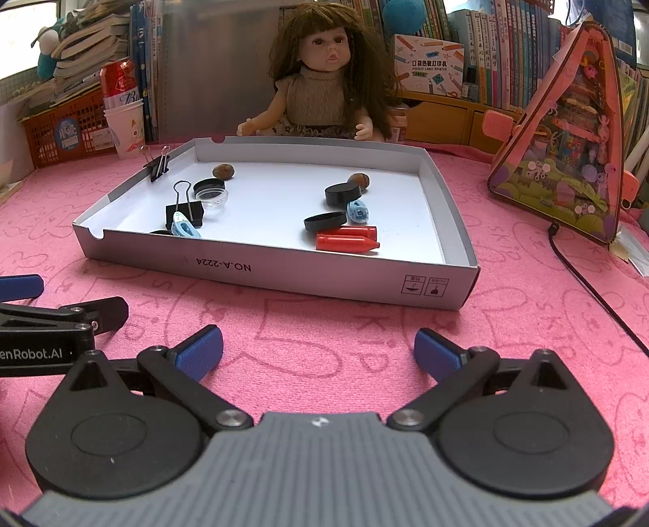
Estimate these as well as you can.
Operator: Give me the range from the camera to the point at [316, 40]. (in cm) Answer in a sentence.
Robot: The depth of the point at [316, 40] is 31cm.
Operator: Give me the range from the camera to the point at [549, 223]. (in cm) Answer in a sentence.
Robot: The depth of the point at [549, 223] is 27cm.
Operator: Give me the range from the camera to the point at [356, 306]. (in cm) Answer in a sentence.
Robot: The depth of the point at [356, 306] is 18cm.
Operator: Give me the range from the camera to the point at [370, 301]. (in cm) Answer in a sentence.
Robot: The depth of the point at [370, 301] is 18cm.
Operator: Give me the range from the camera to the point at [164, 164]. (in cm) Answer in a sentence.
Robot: The depth of the point at [164, 164] is 30cm.
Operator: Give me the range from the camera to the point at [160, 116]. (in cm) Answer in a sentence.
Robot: The depth of the point at [160, 116] is 45cm.
